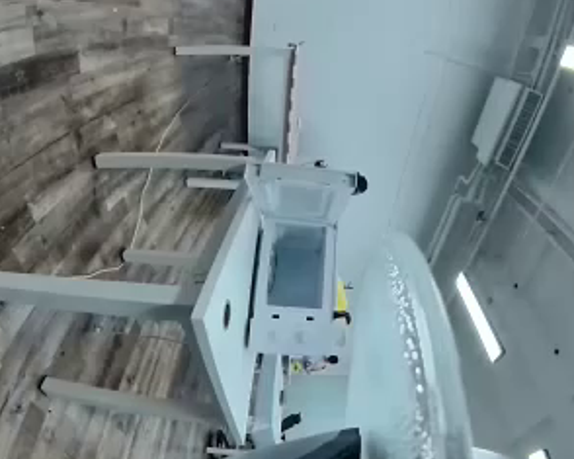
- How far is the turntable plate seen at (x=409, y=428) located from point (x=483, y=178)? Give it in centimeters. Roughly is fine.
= 387
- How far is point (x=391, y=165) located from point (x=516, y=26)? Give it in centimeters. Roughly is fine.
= 231
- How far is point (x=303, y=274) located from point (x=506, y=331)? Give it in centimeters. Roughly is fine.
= 330
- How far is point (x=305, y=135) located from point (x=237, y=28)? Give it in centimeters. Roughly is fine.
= 142
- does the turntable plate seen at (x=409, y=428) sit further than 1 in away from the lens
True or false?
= True.
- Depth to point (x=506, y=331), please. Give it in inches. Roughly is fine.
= 112
